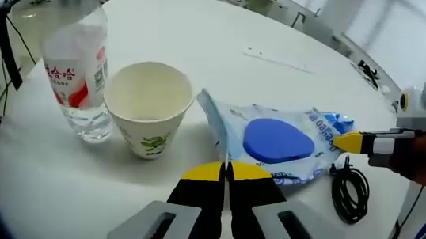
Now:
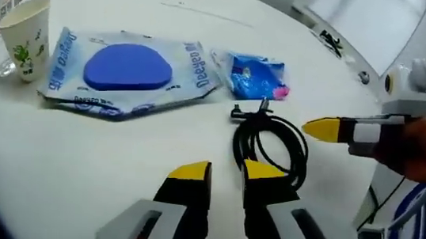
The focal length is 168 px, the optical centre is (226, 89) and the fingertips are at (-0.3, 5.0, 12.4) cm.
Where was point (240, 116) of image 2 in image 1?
[334, 172]
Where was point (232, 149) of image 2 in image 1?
[332, 200]
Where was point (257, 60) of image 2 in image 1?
[334, 118]
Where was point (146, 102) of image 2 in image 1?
[312, 170]
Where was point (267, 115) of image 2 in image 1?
[349, 169]
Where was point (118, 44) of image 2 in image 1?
[258, 119]
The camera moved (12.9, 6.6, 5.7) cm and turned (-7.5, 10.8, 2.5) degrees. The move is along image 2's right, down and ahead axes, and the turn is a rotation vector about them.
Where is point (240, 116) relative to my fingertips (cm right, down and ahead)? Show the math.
Match in image 1: (334, 172)
Lens distortion: too large to triangulate
Estimated depth ≈ 20.2 cm
Right of the camera = (x − centre x) × depth ÷ focal length = (240 − 226) × 20.2 ÷ 168 = 1.7 cm
Down from the camera = (y − centre y) × depth ÷ focal length = (116 − 89) × 20.2 ÷ 168 = 3.2 cm
Offset = (right, down, depth) − fingertips = (1.7, 3.2, 20.2) − (-0.3, 5.0, 12.4) = (2.0, -1.8, 7.8) cm
Between the fingers? no
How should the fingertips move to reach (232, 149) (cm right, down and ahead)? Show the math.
Match in image 1: (332, 200)
Lens distortion: too large to triangulate
Estimated depth ≈ 17.6 cm
Right of the camera ≈ 0.6 cm
Down from the camera ≈ 6.5 cm
Offset = (right, down, depth) − fingertips = (0.6, 6.5, 17.6) − (-0.3, 5.0, 12.4) = (0.9, 1.5, 5.2) cm
Between the fingers? no
